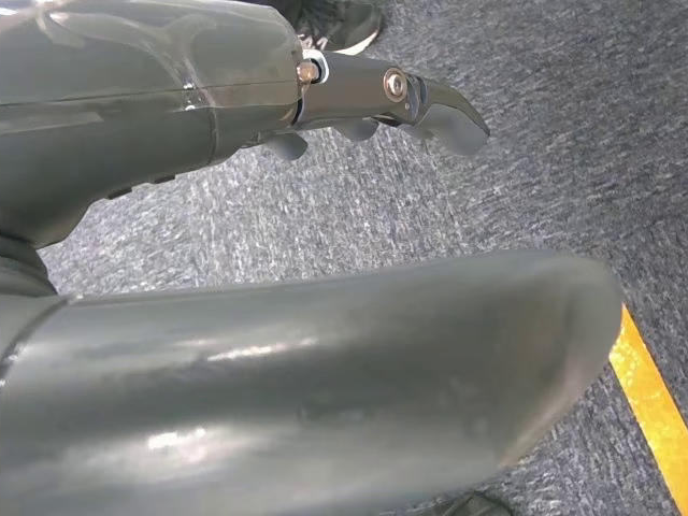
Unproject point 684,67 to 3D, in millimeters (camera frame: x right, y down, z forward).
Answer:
(470, -263, 621)

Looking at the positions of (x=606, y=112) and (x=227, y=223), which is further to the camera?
(x=227, y=223)

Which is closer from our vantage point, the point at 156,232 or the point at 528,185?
the point at 528,185

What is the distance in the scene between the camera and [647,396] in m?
0.527

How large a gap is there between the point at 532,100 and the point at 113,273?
2.868 ft

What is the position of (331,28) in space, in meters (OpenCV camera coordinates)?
(-0.023, -0.440, 0.890)

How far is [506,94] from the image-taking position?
0.726 metres

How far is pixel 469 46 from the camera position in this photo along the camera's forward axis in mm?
783

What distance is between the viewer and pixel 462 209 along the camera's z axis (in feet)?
2.296

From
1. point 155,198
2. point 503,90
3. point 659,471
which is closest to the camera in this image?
point 659,471

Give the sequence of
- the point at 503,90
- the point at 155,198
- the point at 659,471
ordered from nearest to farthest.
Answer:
the point at 659,471, the point at 503,90, the point at 155,198

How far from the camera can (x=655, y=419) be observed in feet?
1.697

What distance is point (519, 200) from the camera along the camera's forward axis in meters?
0.665

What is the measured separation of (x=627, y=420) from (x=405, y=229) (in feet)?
1.278

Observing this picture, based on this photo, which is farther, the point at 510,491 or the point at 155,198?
the point at 155,198

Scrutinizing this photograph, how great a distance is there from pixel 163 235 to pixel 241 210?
0.193 metres

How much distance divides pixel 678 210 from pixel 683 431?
0.268m

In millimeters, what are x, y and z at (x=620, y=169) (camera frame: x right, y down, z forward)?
(377, -121, 617)

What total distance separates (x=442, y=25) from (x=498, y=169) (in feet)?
1.025

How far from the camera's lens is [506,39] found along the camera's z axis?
2.481 feet

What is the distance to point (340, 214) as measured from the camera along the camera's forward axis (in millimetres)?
790

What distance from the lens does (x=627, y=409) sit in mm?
532

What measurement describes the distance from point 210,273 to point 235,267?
5.9cm
